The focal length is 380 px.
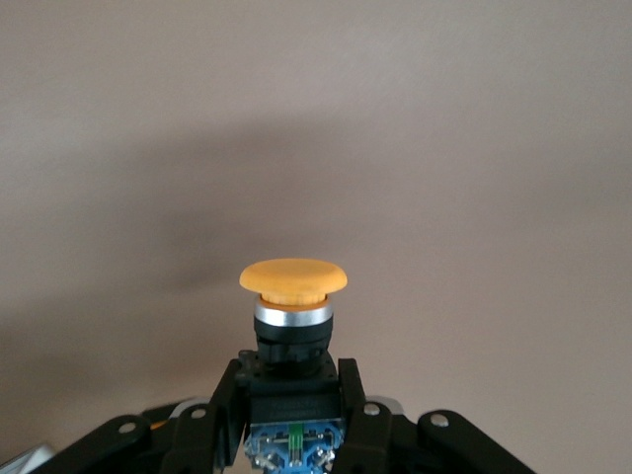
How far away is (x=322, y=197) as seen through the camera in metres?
0.391

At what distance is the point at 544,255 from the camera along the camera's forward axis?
0.417 metres

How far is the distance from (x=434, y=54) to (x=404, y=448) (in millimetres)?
345

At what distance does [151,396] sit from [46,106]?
341mm

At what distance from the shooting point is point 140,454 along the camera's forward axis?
0.104 meters

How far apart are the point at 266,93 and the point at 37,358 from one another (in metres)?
0.405

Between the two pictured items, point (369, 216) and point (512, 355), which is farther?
point (512, 355)

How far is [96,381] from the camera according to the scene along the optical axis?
1.498 ft

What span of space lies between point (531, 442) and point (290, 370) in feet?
1.708

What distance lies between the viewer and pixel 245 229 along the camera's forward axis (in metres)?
0.400

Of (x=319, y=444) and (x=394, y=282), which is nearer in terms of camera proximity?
(x=319, y=444)

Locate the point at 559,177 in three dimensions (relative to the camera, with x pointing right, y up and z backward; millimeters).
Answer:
(247, 63, -389)

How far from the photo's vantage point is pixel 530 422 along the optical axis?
49.3 centimetres

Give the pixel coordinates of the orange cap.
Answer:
(292, 276)

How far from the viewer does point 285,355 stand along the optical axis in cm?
13.8

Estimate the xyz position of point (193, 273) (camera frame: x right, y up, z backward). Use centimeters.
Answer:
(-13.6, -3.7, -41.5)

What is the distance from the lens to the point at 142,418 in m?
0.112

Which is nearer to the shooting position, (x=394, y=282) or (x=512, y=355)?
(x=394, y=282)
